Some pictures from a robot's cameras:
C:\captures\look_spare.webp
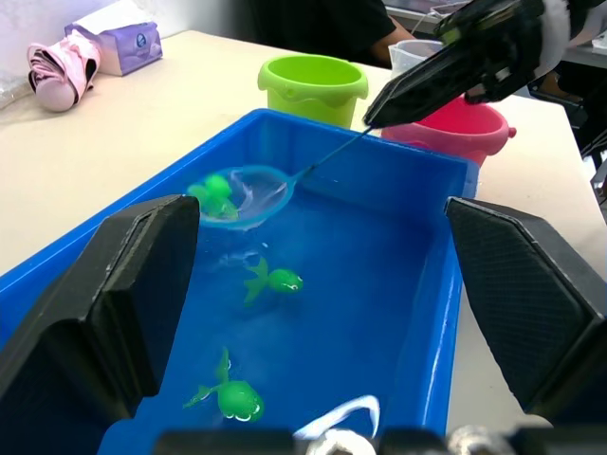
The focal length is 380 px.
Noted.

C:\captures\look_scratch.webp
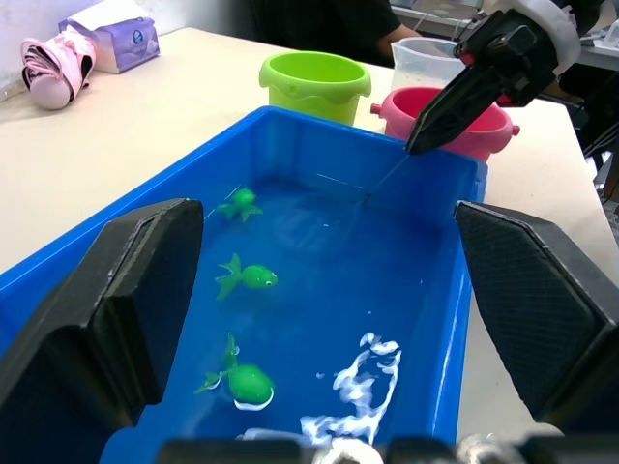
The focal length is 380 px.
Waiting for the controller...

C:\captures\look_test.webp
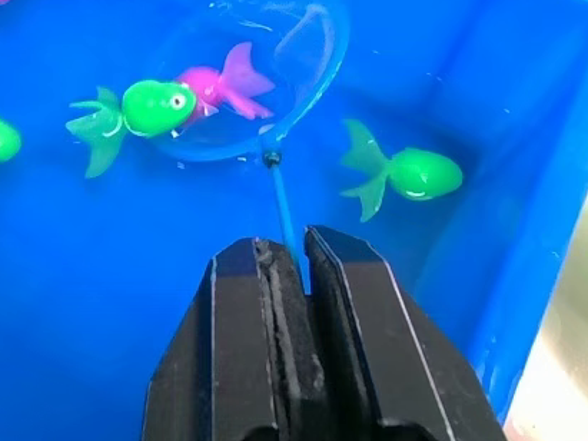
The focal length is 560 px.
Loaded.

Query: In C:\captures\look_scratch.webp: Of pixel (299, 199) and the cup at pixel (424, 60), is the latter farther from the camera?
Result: yes
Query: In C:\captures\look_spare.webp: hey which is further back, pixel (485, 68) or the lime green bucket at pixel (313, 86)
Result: the lime green bucket at pixel (313, 86)
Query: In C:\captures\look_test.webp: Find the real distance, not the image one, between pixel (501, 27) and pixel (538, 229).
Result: 8.8 cm
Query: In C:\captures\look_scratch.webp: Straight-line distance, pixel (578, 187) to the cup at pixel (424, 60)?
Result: 23.1 cm
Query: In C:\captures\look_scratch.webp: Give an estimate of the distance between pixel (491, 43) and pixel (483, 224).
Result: 20.3 cm
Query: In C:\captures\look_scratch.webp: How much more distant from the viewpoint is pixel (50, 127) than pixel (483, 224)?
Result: 36.5 cm
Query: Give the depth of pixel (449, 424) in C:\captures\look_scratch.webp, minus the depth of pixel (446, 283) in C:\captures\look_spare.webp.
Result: -4.9 cm
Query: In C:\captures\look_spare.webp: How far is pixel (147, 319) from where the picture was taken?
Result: 6.4 cm
